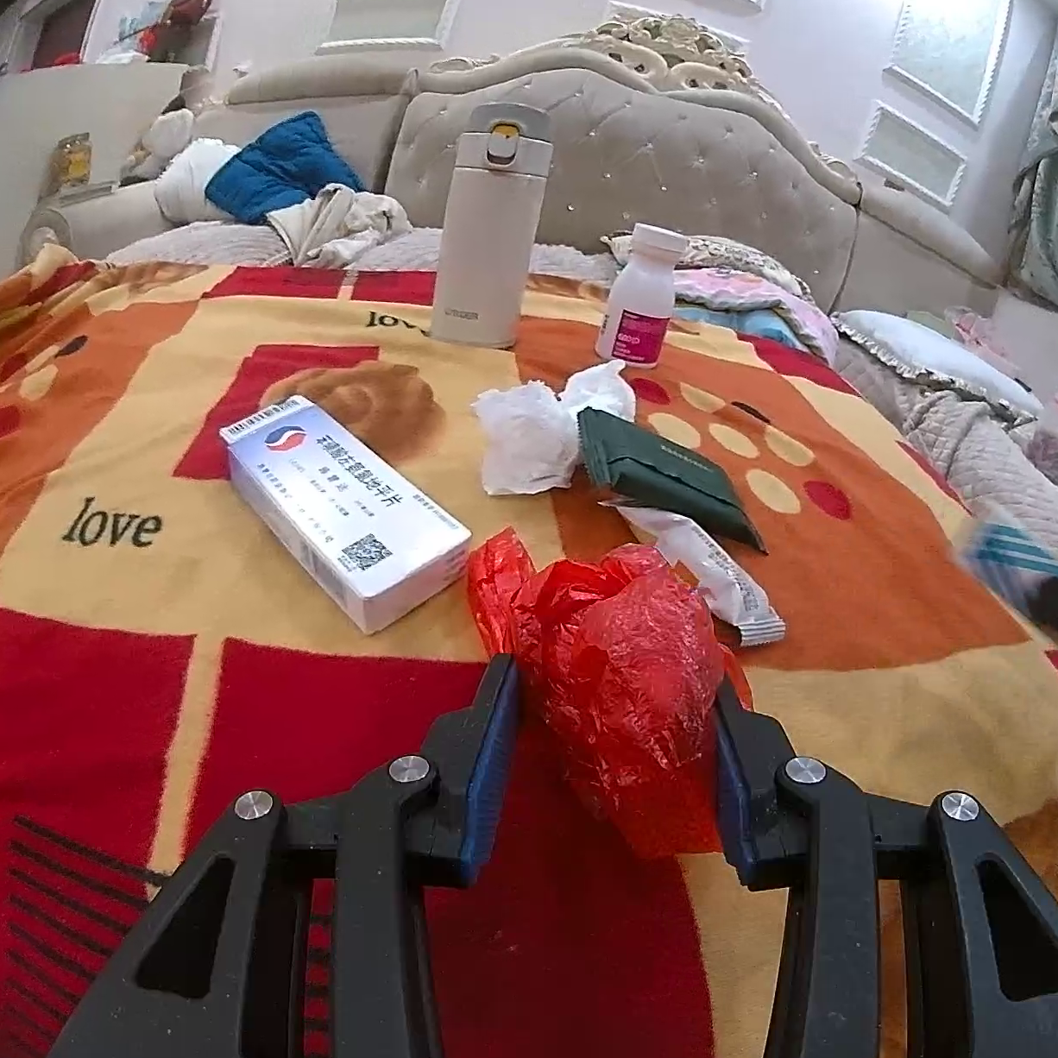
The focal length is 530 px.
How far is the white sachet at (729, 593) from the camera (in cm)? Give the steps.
Actual size ≈ 7.2 cm
Endpoints: (651, 508), (774, 641)
Apparent size = √((774 − 651)² + (641 − 508)²) = 181 px
Depth = focal length × actual size / apparent size = 530 × 7.2 / 181 = 21.1 cm
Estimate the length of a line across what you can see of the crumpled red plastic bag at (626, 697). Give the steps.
Actual size ≈ 4.1 cm
Endpoints: (553, 740), (720, 643)
Apparent size = √((720 − 553)² + (740 − 643)²) = 193 px
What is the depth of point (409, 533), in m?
0.165
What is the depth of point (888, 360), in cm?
132.4
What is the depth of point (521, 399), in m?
0.205
